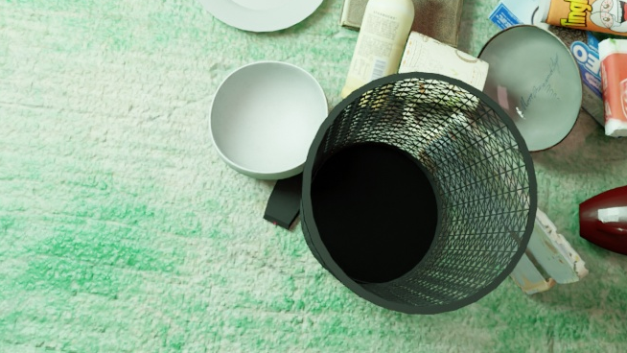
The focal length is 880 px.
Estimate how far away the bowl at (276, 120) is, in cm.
98.8
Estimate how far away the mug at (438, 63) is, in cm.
103.3
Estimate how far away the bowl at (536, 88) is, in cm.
104.8
